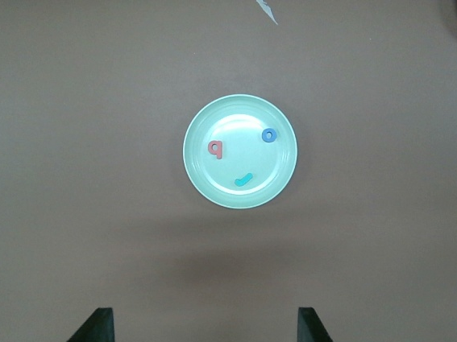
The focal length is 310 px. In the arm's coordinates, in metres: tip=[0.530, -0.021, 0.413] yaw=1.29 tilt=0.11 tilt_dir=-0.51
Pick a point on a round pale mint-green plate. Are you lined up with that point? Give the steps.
Round pale mint-green plate: at (241, 145)
Where the gripper would land: (226, 187)
Error right in the picture ≈ 0.028 m
Error up in the picture ≈ 0.076 m
Picture right, in the arm's axes = (cos(yaw), sin(yaw)) = (cos(1.29), sin(1.29)) = (0.277, 0.961)
Picture up, in the arm's axes = (-sin(yaw), cos(yaw)) = (-0.961, 0.277)
Move = error right × picture right + error up × picture up = 0.028 × (0.277, 0.961) + 0.076 × (-0.961, 0.277) = (-0.065, 0.048) m
Target = tip + move = (0.530, -0.021) + (-0.065, 0.048) = (0.465, 0.027) m
Length of the move = √((-0.065)² + 0.048²) = 0.081 m
Lined up (within 0.02 m)? 0.081 ≥ 0.02, so no
